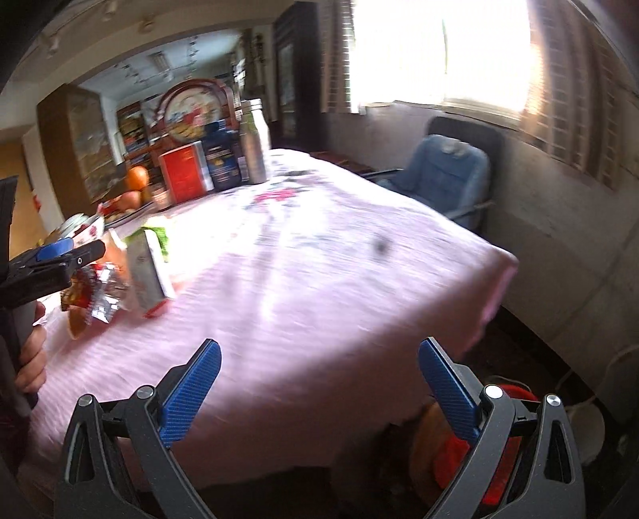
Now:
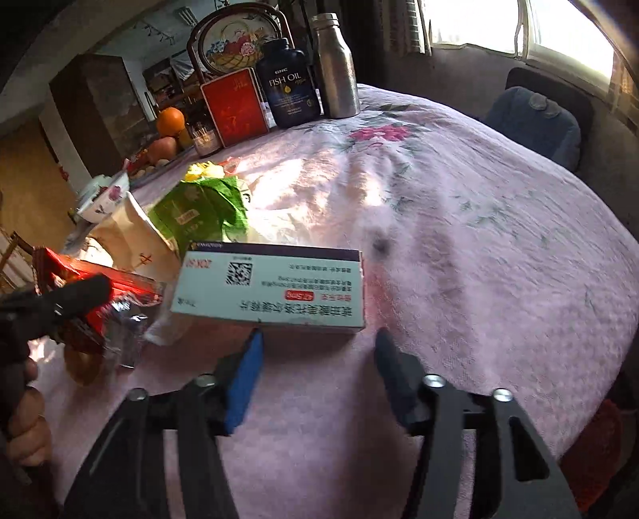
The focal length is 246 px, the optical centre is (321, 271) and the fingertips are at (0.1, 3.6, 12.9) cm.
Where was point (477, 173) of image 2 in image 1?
[325, 215]
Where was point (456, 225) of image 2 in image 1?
[283, 249]
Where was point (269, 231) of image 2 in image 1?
[179, 256]
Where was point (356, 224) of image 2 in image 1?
[227, 252]
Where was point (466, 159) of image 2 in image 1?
[321, 208]
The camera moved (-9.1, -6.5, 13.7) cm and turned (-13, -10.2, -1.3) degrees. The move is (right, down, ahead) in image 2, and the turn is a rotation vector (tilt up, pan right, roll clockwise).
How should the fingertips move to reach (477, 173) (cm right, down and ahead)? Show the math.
Same point in image 1: (325, 215)
Lens distortion: too large to triangulate
Depth ≈ 20.0 cm
Right of the camera ≈ 16.1 cm
Down from the camera ≈ -10.1 cm
From the fingertips = (right, down, depth) - fingertips = (16.1, -10.1, 20.0) - (0.1, 3.6, 12.9) = (16.0, -13.7, 7.1) cm
Is that point where the fingertips would close? no
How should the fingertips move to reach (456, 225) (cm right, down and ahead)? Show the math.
Same point in image 1: (283, 249)
Lens distortion: too large to triangulate
Depth ≈ 15.9 cm
Right of the camera ≈ 9.9 cm
Down from the camera ≈ -3.4 cm
From the fingertips = (right, down, depth) - fingertips = (9.9, -3.4, 15.9) - (0.1, 3.6, 12.9) = (9.8, -7.0, 3.0) cm
Is that point where the fingertips would close? no
